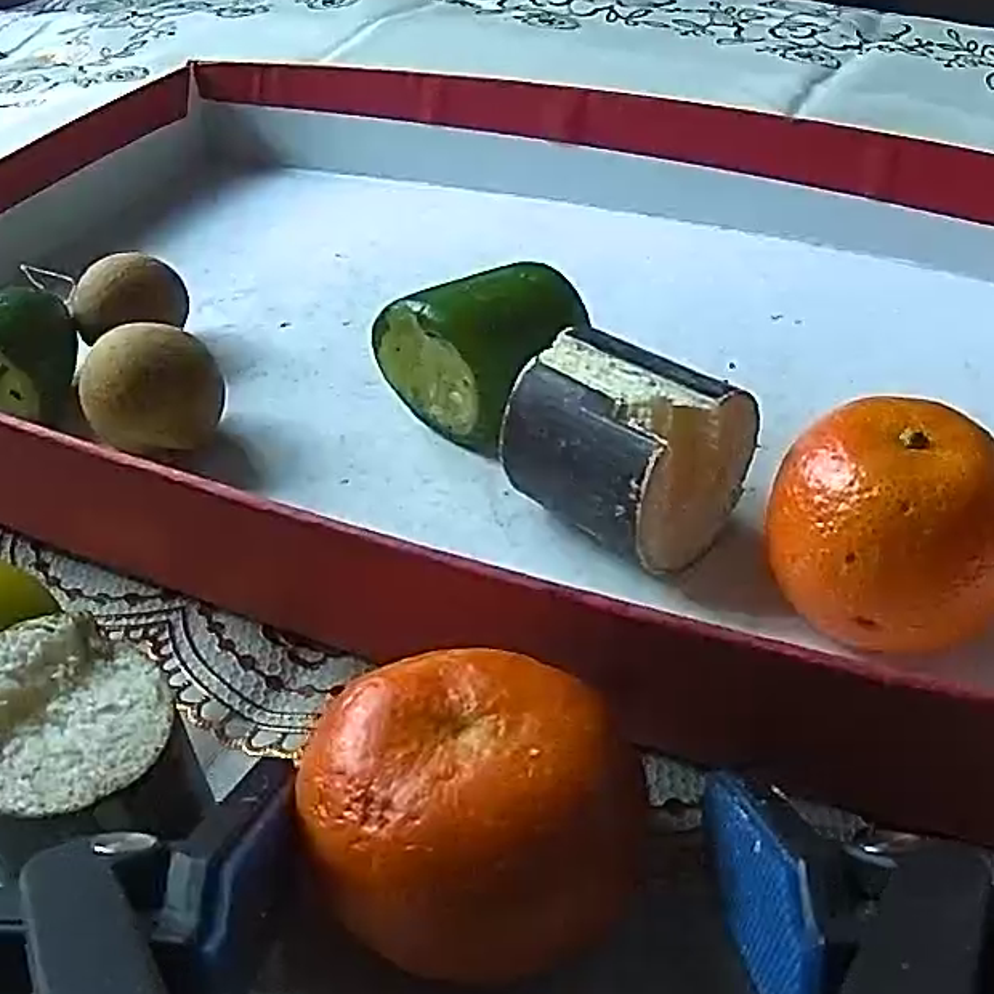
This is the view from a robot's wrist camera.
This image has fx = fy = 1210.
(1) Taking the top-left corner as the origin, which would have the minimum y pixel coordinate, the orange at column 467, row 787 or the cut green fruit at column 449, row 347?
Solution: The cut green fruit.
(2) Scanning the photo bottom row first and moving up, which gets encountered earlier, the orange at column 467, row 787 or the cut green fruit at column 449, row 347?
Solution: The orange.
